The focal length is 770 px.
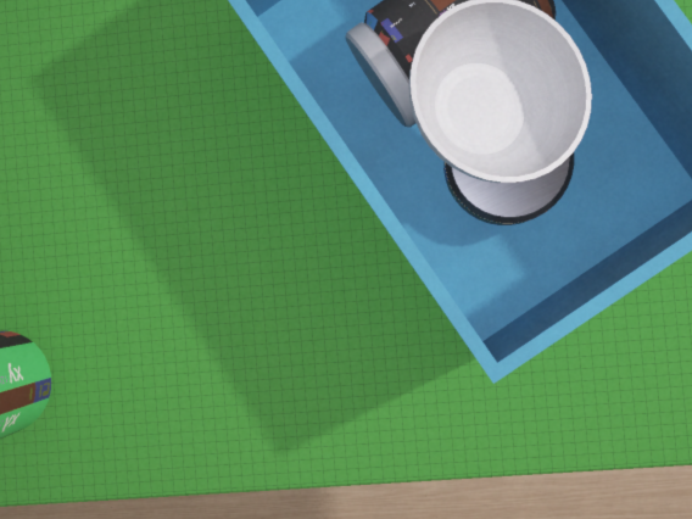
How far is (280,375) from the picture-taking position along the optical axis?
557mm

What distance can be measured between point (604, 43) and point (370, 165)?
7.04 inches

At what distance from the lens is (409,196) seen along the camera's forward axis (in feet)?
1.794

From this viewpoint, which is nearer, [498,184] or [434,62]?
[434,62]

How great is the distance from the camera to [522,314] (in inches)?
21.14

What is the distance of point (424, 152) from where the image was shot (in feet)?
1.792

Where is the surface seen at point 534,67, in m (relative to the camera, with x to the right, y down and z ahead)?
(0.116, -0.118, 0.471)

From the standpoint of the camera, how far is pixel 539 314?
48.8cm

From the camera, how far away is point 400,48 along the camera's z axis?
46.7cm

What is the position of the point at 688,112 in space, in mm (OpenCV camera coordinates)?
(210, -90, 468)

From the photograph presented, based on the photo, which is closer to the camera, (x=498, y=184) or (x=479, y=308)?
(x=498, y=184)

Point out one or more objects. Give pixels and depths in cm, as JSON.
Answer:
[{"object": "bowl", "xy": [500, 90], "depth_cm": 47.7}]

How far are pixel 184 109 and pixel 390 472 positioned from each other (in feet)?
0.991

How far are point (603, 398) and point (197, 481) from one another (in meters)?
0.295

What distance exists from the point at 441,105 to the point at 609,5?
12.3 cm

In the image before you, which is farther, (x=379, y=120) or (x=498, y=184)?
(x=379, y=120)

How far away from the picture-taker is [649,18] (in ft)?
1.434

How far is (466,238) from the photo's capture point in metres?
0.543
